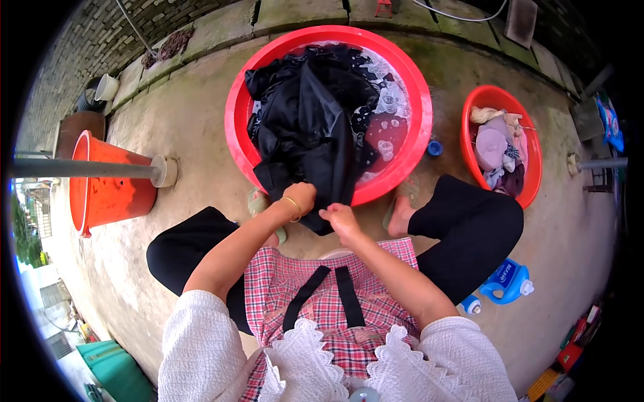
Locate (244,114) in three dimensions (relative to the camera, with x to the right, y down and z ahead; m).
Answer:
(-0.305, -0.313, 0.674)

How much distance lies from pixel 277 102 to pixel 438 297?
69.9 centimetres

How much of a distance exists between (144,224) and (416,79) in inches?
60.18

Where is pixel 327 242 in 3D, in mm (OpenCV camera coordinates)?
(1, 168, 793)

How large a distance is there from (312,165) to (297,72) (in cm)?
36.5

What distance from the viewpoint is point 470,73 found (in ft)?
2.480

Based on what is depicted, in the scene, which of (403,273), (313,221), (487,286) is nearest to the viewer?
(403,273)

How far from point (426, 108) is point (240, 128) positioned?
638 millimetres

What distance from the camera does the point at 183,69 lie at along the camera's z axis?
0.855m

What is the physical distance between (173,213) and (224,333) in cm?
91.9

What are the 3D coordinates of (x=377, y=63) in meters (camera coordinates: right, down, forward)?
(0.196, -0.526, 0.659)

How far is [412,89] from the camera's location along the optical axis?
2.014 feet

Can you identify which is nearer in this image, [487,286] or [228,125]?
[228,125]

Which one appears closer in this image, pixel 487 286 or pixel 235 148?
pixel 235 148

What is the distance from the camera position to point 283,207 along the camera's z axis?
402 millimetres

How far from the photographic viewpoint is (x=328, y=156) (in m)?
0.600

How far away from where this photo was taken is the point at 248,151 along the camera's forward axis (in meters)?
0.665

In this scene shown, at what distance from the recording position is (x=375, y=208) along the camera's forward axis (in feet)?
2.606

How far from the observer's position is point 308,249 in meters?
0.803

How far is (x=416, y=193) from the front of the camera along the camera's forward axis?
2.387 ft

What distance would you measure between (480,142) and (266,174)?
787 millimetres

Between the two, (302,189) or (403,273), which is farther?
(302,189)

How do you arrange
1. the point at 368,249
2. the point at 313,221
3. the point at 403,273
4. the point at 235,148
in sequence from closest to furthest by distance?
the point at 403,273
the point at 368,249
the point at 313,221
the point at 235,148
